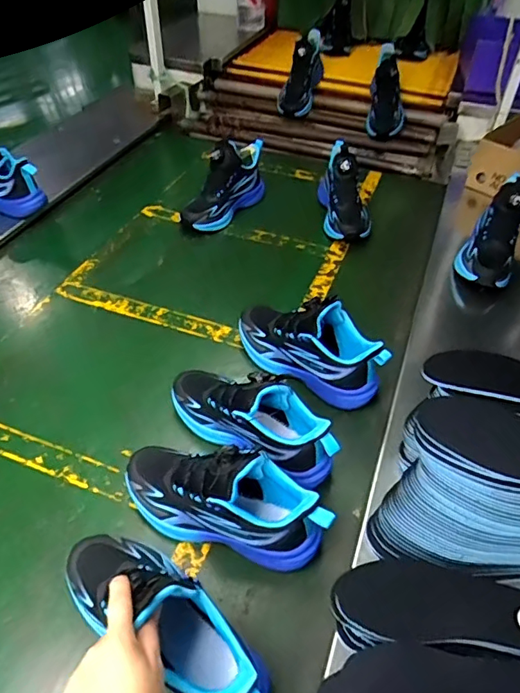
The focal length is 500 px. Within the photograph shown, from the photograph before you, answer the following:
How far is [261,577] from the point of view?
574 mm

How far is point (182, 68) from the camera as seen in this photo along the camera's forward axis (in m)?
1.359

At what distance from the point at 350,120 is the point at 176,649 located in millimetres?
1279

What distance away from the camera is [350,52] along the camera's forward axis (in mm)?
1443

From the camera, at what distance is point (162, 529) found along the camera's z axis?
0.584m

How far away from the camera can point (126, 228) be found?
1024mm

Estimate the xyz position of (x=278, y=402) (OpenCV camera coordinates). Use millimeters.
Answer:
(23, 70, 628)

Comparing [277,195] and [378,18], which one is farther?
[378,18]

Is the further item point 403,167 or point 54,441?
point 403,167

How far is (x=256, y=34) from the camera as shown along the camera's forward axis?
1.525 meters

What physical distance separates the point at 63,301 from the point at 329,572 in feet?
2.019

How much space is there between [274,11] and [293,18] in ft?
0.204

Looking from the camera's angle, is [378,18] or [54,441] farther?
[378,18]

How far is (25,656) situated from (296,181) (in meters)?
1.035

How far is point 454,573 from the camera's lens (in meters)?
0.514

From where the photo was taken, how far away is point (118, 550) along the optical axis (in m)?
0.524

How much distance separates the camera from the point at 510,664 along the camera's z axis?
1.463 ft

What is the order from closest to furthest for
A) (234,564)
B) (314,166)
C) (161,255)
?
(234,564), (161,255), (314,166)

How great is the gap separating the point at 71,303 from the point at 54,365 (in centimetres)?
15.5

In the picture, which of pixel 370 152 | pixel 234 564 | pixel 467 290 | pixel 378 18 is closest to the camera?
pixel 234 564

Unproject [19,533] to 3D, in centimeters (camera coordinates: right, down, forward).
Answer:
(-27.9, 21.7, 58.3)

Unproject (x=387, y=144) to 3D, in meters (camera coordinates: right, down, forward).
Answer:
(0.320, -0.506, 1.260)

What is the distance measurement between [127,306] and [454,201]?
755 millimetres
